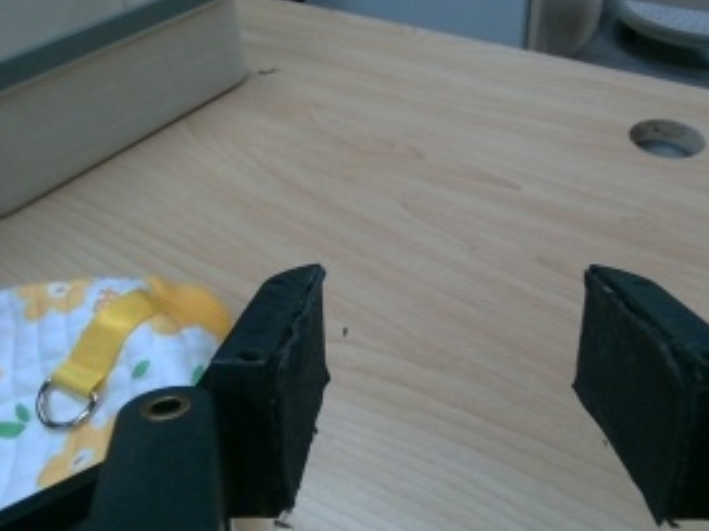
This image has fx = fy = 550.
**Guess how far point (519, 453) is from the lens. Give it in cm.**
Close to 21.5 cm.

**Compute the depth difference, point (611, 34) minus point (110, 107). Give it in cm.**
That's about 130.9 cm.

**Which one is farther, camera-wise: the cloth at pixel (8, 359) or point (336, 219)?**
Point (336, 219), I'd say.

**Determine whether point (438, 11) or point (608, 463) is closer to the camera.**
Point (608, 463) is nearer the lens.

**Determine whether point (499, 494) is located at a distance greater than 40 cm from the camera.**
No.

